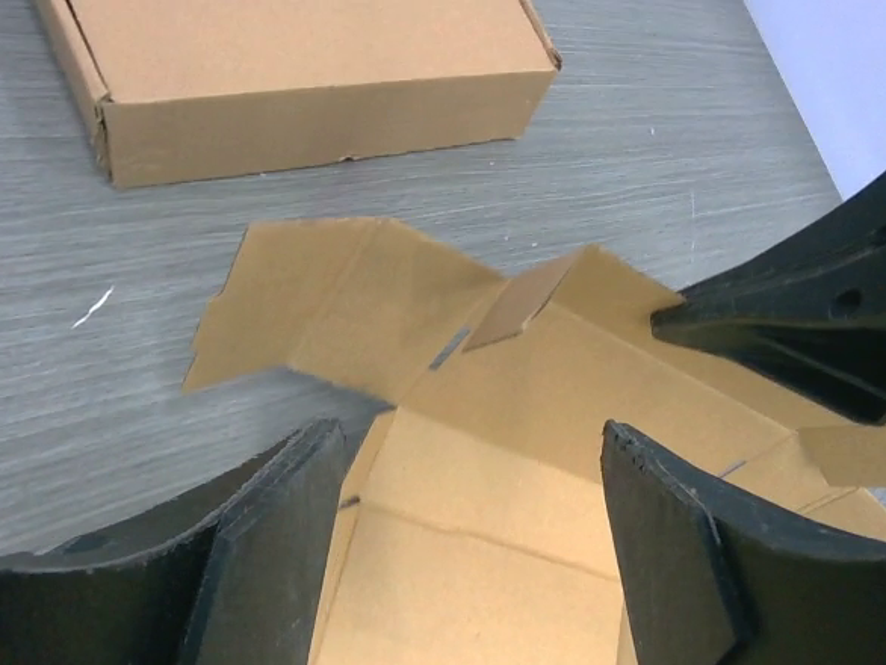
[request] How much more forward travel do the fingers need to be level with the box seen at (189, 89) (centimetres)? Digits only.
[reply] 17.5
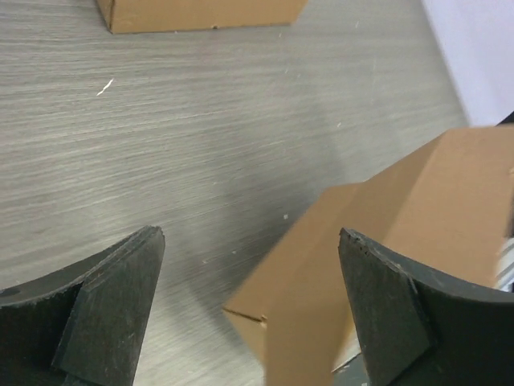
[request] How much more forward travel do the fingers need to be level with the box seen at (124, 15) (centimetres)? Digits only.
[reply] 25.5
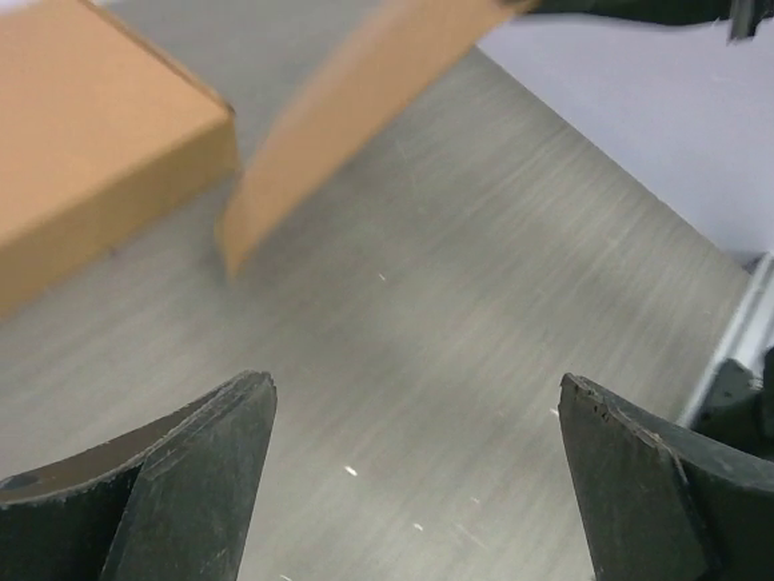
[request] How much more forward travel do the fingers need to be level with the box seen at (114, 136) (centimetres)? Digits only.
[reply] 26.4
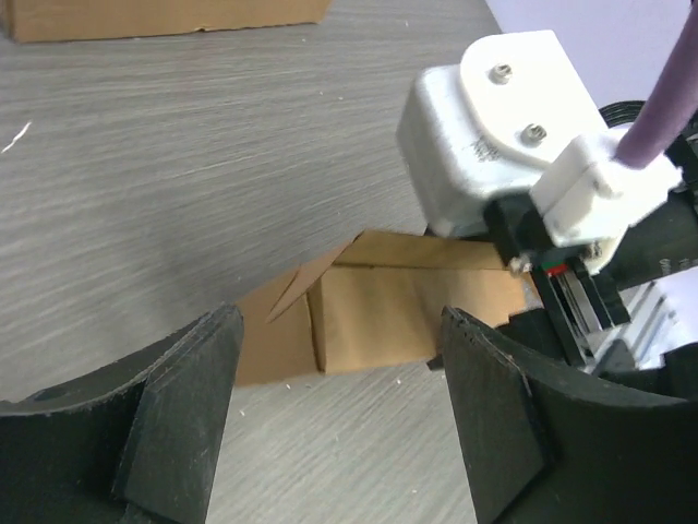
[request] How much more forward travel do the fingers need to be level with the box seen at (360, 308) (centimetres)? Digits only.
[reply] 3.4
